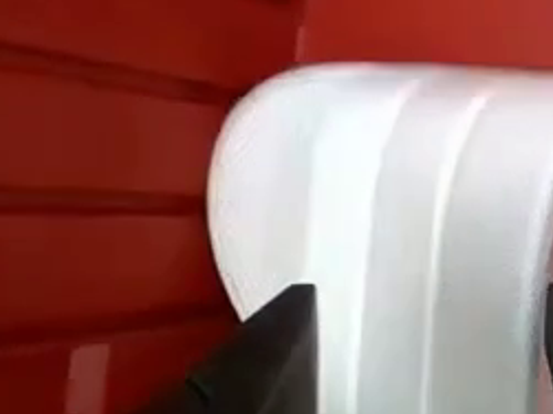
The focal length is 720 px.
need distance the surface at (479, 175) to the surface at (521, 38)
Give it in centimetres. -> Approx. 6.3 cm.
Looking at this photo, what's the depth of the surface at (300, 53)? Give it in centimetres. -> Approx. 21.8 cm.
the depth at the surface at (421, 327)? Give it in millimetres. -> Approx. 133 mm.
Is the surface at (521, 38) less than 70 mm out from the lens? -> No.
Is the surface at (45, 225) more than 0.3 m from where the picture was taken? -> No.
